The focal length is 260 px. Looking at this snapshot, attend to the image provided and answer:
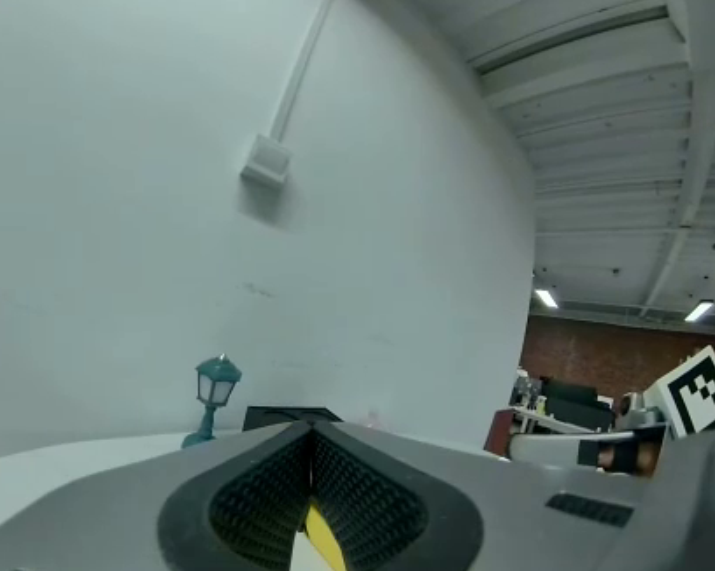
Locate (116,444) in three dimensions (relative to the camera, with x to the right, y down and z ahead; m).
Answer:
(-0.381, 0.265, 0.278)

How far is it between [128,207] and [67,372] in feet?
1.064

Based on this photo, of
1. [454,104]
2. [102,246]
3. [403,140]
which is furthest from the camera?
[454,104]

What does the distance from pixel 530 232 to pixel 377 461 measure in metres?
2.217

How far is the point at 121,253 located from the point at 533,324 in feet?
21.269

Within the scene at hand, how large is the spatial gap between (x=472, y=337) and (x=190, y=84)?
1352mm

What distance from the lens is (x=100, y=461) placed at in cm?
22.6

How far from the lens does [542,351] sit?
4951 mm

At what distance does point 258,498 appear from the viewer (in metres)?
0.062

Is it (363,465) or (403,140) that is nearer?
(363,465)

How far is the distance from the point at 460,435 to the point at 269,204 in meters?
1.373

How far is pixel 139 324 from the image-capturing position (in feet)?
1.220

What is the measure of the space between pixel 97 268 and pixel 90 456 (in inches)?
12.30

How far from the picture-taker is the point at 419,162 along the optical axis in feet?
2.925

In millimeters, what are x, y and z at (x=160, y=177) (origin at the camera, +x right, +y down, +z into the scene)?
(-358, -207, 385)

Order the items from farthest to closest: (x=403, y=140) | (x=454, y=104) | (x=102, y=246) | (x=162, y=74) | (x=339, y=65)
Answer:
(x=454, y=104) → (x=403, y=140) → (x=339, y=65) → (x=162, y=74) → (x=102, y=246)

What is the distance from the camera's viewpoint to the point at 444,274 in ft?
3.288

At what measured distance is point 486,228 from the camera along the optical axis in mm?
1267

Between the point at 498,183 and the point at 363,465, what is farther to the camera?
the point at 498,183

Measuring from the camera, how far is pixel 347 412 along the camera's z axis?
28.13 inches

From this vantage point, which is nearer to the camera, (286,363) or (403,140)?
(286,363)

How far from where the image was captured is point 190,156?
16.48 inches

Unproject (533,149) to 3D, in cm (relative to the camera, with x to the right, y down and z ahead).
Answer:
(141.9, -105.4, 182.9)
